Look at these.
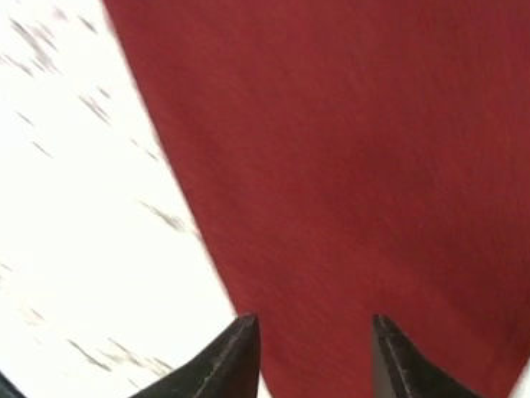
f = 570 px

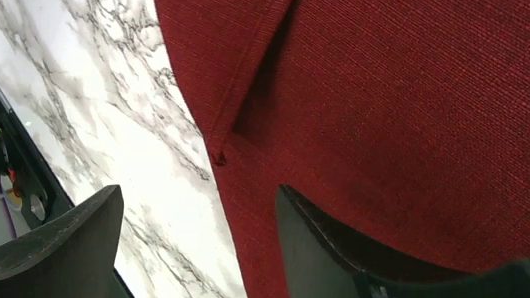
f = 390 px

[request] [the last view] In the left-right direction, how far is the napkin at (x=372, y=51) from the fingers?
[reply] 6.5 centimeters right
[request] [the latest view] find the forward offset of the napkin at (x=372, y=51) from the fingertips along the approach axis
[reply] Approximately 3.6 centimeters
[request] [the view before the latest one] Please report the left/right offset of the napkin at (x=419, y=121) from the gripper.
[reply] 3.2 centimeters right
